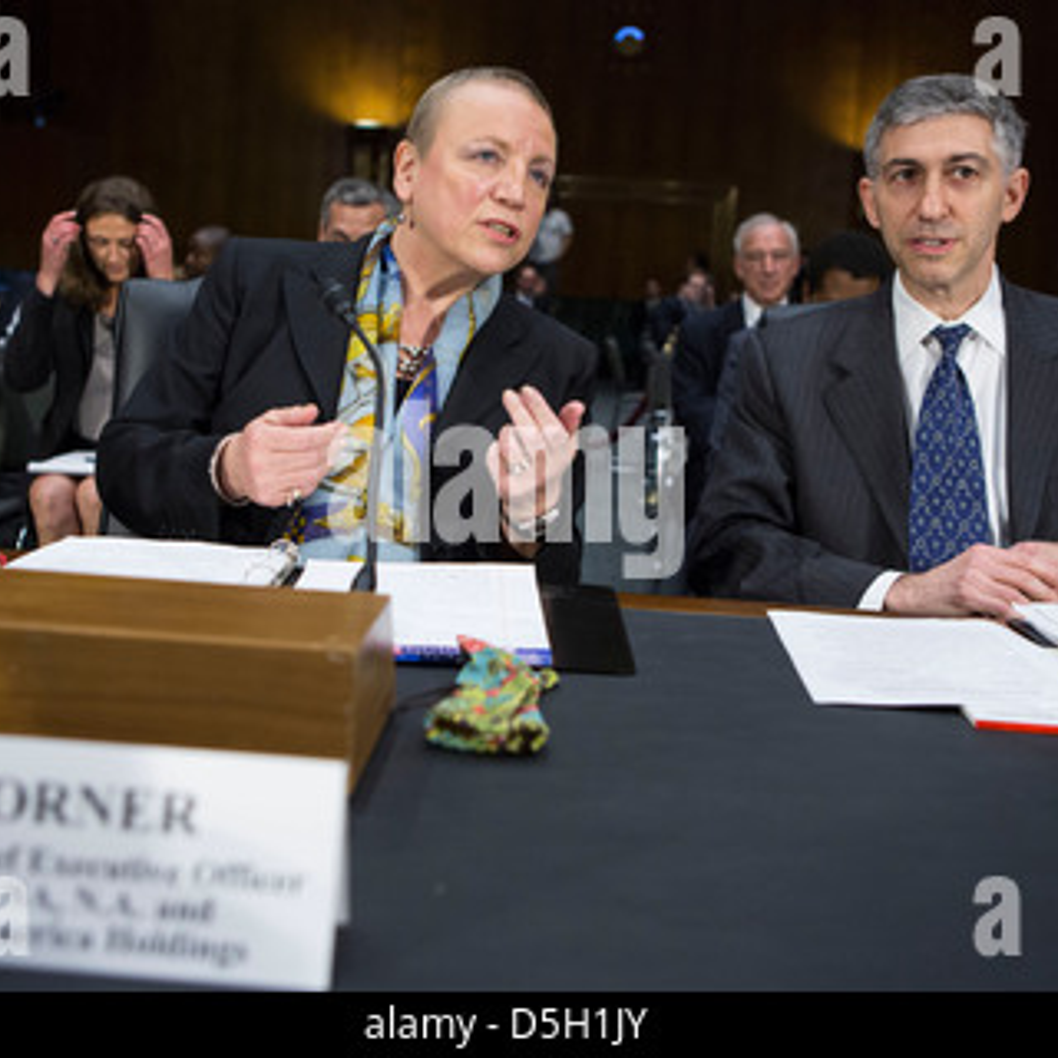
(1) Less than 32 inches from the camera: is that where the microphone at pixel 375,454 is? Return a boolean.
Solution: False
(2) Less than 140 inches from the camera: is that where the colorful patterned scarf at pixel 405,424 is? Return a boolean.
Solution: True
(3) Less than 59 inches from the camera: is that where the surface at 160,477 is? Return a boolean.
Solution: False
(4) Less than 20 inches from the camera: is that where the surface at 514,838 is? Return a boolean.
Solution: False
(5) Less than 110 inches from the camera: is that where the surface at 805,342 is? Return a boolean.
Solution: True
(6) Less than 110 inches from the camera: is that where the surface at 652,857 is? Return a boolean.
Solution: True
